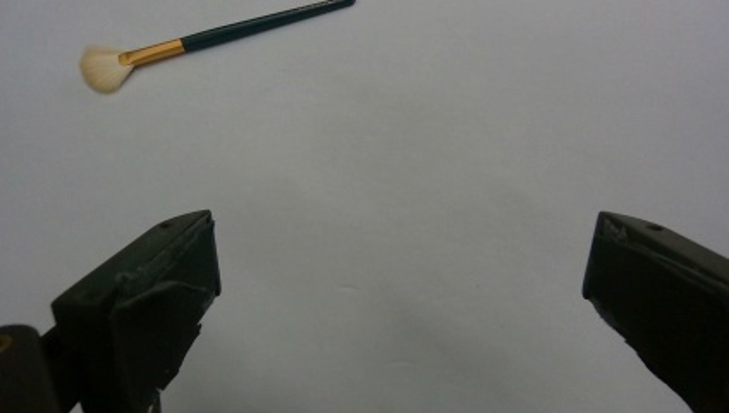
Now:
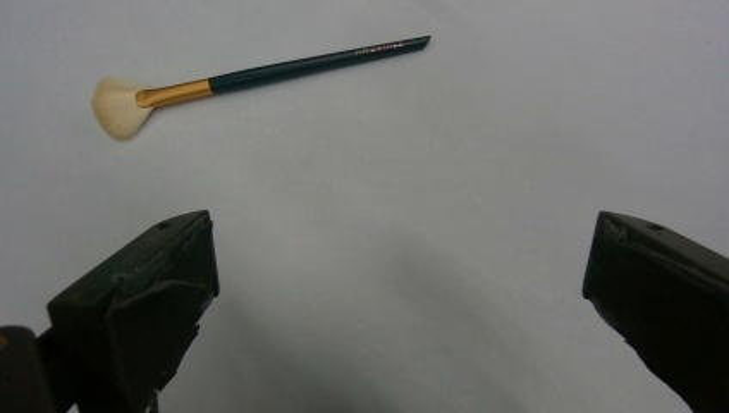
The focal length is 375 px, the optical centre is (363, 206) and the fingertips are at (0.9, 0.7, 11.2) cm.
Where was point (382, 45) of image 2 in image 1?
[319, 3]
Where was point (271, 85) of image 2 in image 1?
[234, 42]
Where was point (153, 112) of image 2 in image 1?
[134, 70]
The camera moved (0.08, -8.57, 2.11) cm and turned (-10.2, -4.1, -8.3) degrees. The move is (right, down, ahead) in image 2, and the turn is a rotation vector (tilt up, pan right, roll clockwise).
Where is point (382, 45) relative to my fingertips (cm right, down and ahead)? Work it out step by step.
Same point in image 1: (319, 3)
Lens distortion: small
With the camera's turn undone = (319, 3) rotated by (10.2, 4.1, 8.3) degrees = (381, -96)
Disparity in y = -96 - 45 = -141 px
Pixels from centre = -96 - 206 = -302 px
Depth = (focal length × move down - pixels from centre × move ahead) / disparity = (375 × (-8.57) - (-302) × 2.11) / (-141) = (-3213.75 - (-637.22)) / (-141) = -2576.53 / (-141) = 18.3 cm
Right of the camera = (x - centre x) × depth / focal length = (382 - 363) × 18.3 / 375 = 0.9 cm
Down from the camera = (y - centre y) × depth / focal length = (45 - 206) × 18.3 / 375 = -7.9 cm
From the fingertips = (right, down, depth) - fingertips = (0.9, -7.9, 18.3) - (0.9, 0.7, 11.2) = (0.0, -8.6, 7.1) cm
Is that point where the fingertips would close? no
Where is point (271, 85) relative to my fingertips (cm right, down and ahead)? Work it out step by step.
Same point in image 1: (234, 42)
Lens distortion: small
With the camera's turn undone = (234, 42) rotated by (10.2, 4.1, 8.3) degrees = (283, -58)
Disparity in y = -58 - 85 = -143 px
Pixels from centre = -58 - 206 = -264 px
Depth = (focal length × move down - pixels from centre × move ahead) / disparity = (375 × (-8.57) - (-264) × 2.11) / (-143) = (-3213.75 - (-557.04)) / (-143) = -2656.71 / (-143) = 18.6 cm
Right of the camera = (x - centre x) × depth / focal length = (271 - 363) × 18.6 / 375 = -4.6 cm
Down from the camera = (y - centre y) × depth / focal length = (85 - 206) × 18.6 / 375 = -6.0 cm
From the fingertips = (right, down, depth) - fingertips = (-4.6, -6.0, 18.6) - (0.9, 0.7, 11.2) = (-5.5, -6.7, 7.4) cm
Is that point where the fingertips would close? no
